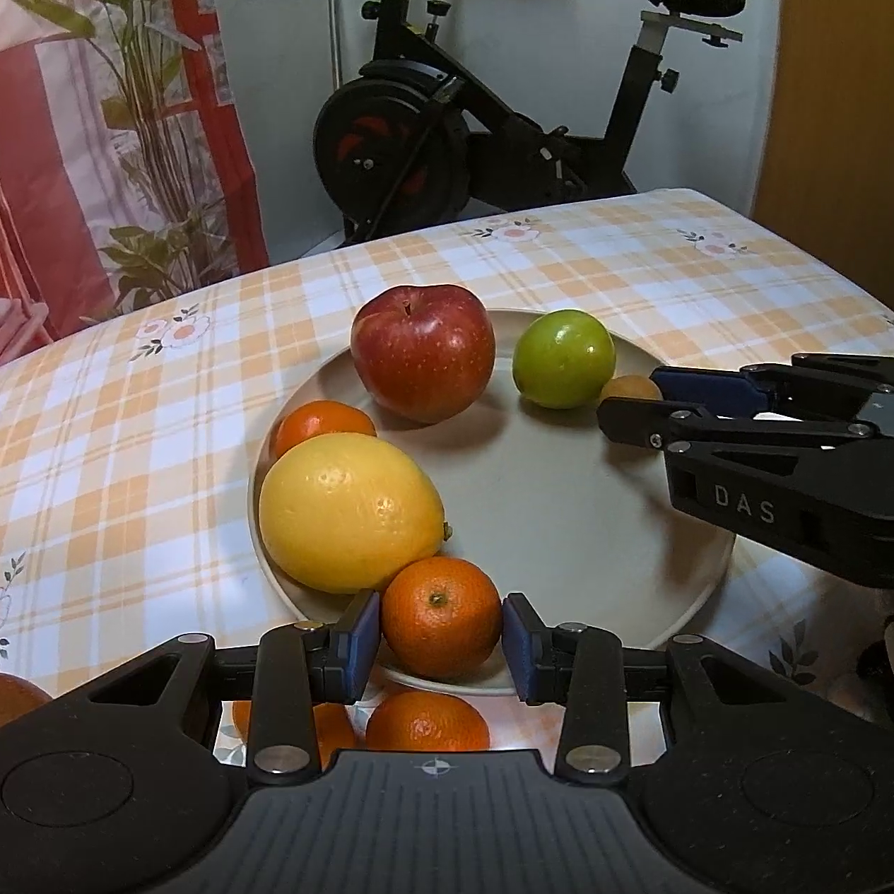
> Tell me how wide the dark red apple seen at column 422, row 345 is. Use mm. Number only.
59
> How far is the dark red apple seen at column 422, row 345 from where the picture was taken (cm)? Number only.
20.3
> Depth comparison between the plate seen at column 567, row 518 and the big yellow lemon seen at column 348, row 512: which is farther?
plate
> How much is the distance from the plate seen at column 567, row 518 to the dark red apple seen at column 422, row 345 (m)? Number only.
0.090
